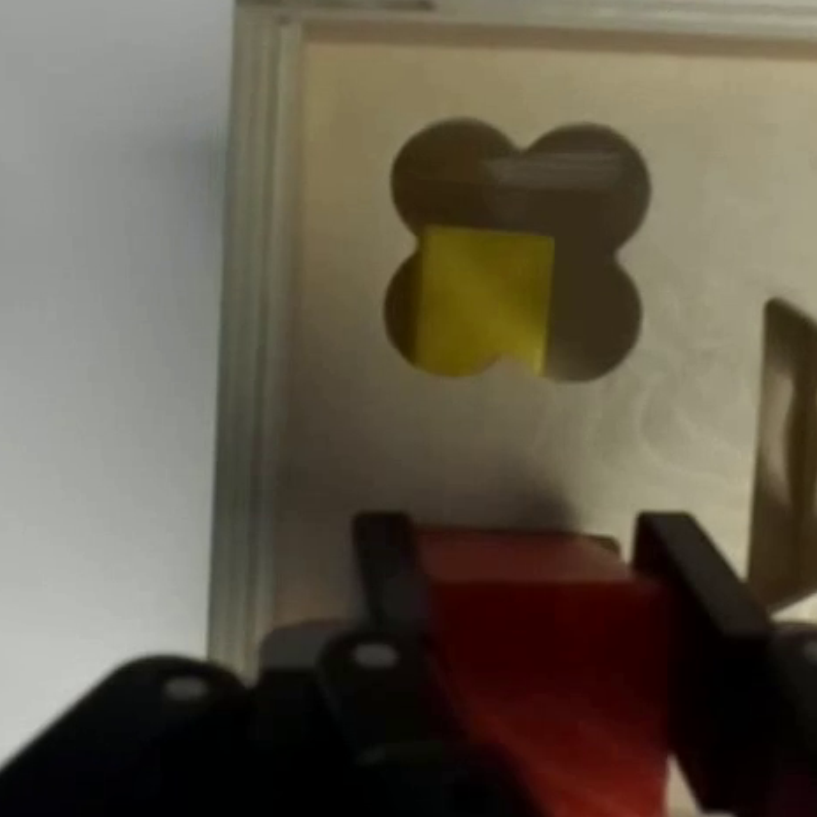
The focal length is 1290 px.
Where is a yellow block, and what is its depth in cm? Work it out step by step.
Location: (486, 293)
Edge pixels: (471, 375), (483, 229)
Apparent size = √((483 − 471)² + (375 − 229)²) = 146 px
Physical size ≈ 2.1 cm
Depth = focal length × physical size / apparent size = 1290 × 2.1 / 146 = 18.6 cm
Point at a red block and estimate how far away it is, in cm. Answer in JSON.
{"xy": [566, 694], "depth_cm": 14.4}
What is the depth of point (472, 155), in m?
0.189
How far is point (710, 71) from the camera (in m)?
0.184
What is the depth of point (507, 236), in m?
0.188
